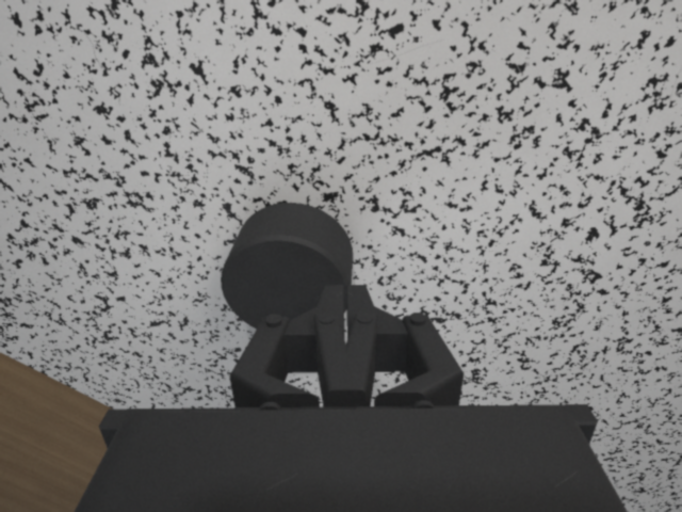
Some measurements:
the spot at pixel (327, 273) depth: 164 mm
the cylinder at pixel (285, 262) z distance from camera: 163 mm
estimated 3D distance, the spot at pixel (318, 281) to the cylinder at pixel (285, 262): 14 mm
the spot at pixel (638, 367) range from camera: 218 mm
